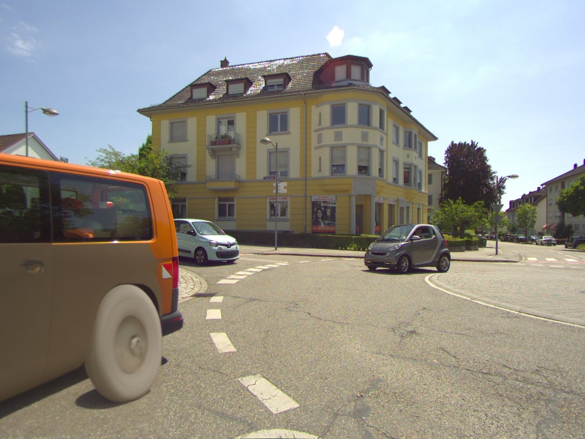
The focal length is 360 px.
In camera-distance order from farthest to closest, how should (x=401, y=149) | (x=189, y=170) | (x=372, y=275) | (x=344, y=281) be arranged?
(x=401, y=149)
(x=189, y=170)
(x=372, y=275)
(x=344, y=281)

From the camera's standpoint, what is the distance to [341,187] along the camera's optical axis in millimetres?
26912

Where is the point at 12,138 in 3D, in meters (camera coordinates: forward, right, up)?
(38.76, -31.28, 8.65)

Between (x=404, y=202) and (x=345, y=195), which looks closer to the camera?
(x=345, y=195)

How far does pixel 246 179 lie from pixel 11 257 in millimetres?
26856

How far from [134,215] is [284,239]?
18.6 meters

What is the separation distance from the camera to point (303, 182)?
27.8m

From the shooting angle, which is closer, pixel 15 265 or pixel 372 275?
pixel 15 265

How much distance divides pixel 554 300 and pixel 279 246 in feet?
46.2

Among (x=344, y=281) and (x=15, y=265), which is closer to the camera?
(x=15, y=265)

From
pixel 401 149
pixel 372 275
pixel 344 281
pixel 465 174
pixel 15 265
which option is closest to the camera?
pixel 15 265

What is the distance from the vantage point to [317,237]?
21674mm

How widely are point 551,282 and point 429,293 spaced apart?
4.69 metres

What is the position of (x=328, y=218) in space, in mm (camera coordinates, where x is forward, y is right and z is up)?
(27898, 2791, 60)

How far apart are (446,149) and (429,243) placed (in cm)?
4508

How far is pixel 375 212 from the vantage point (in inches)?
1198

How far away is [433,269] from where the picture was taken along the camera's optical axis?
12.3 meters

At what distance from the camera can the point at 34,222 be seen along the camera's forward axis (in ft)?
10.1

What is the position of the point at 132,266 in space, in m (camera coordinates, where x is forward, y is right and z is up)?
(3.33, -1.51, -0.42)

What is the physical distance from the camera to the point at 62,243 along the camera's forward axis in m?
2.83

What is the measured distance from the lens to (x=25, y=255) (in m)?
2.60

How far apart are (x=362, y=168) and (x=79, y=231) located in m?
30.8

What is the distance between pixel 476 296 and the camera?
727cm
